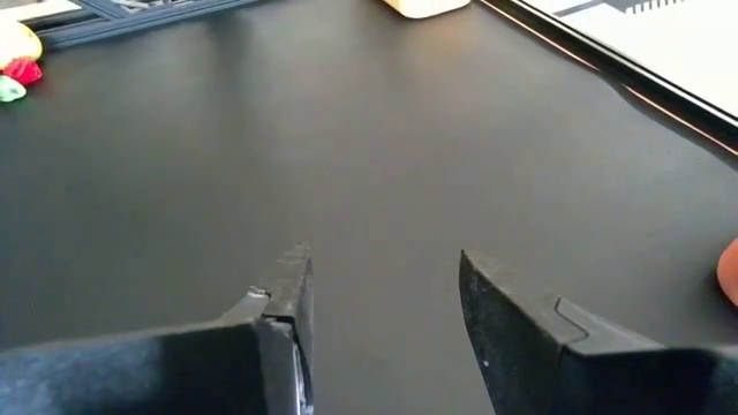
Q: Camera-to-surface at column 566, row 159 range in centimetres?
A: About 36.4 cm from the camera.
Q: Camera-to-surface at column 723, row 193 range in centimetres?
A: About 33.0 cm from the camera.
Q: Camera-to-surface at column 482, row 112 range in centimetres?
A: About 41.5 cm from the camera.
